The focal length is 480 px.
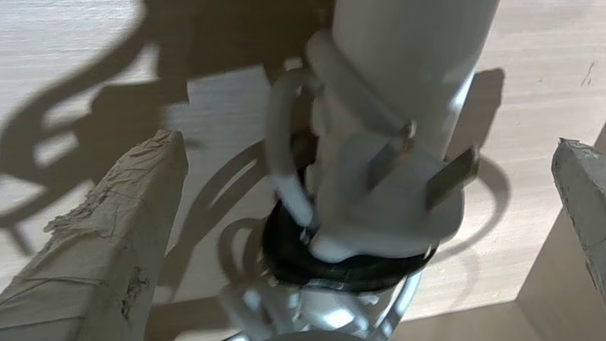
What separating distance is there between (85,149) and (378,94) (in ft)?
0.306

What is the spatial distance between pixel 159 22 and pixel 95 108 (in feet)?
0.106

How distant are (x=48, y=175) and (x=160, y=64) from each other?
0.051 metres

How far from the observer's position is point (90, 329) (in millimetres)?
74

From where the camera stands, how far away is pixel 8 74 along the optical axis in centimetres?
13.5

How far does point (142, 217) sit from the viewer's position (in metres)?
0.097

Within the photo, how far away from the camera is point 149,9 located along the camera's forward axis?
13.3 centimetres

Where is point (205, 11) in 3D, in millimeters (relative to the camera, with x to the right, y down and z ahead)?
(-27, -44, 136)

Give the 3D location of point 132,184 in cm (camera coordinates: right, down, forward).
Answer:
(-3.5, 0.3, 10.2)

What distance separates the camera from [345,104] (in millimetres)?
114

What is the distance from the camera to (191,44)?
141 mm

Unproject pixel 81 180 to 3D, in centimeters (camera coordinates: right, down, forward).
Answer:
(-7.0, 0.3, 15.7)

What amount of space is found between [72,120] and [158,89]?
0.087ft

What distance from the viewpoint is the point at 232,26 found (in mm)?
140

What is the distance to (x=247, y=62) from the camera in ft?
0.481

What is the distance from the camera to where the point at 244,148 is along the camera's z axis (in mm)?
164

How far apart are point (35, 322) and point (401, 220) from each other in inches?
3.09

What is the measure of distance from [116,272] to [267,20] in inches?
3.41
